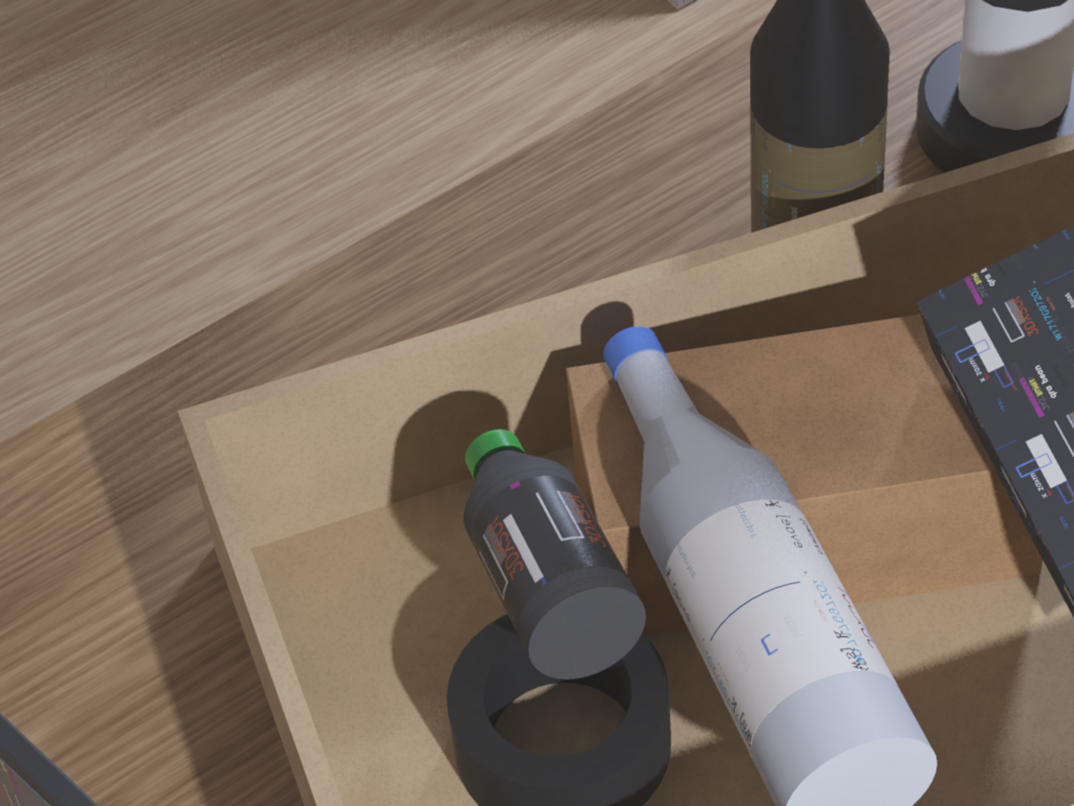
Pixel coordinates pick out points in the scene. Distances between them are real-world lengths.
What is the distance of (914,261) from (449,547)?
308mm

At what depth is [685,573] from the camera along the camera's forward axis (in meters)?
1.281

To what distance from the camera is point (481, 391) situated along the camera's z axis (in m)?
1.452

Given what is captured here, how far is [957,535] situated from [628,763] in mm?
221

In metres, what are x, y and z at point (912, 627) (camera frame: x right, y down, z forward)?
(0.201, 0.120, 1.419)

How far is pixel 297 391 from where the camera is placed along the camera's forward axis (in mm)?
1401

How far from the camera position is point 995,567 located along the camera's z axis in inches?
56.05

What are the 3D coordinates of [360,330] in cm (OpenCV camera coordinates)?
(-10.6, -4.3, 158.6)

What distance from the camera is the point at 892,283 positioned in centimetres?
150.7

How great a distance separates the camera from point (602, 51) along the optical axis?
2890mm

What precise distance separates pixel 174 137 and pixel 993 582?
1.597 metres

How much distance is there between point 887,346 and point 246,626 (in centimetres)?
37.1

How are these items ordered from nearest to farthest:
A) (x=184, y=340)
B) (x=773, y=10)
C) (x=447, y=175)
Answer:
(x=773, y=10) < (x=184, y=340) < (x=447, y=175)

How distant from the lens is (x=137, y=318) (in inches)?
105.63

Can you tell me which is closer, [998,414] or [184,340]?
[998,414]

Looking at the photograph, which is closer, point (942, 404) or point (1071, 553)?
point (1071, 553)

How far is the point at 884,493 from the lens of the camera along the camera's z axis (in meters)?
1.359
